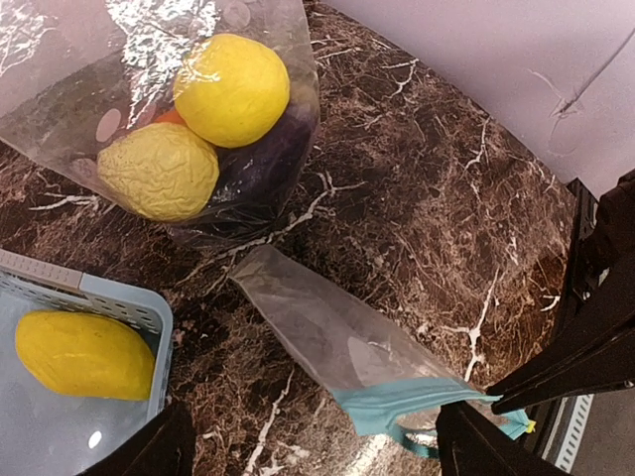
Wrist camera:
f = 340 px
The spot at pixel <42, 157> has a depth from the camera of thirteen centimetres.
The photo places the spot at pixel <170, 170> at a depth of twenty centimetres.
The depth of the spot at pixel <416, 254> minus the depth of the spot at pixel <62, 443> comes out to seventeen centimetres.
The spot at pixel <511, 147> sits fifty-one centimetres from the camera.
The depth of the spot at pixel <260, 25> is eighteen centimetres.
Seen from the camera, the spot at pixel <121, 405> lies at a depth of twenty-one centimetres.
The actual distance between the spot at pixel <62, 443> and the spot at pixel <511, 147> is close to seventy-two centimetres.
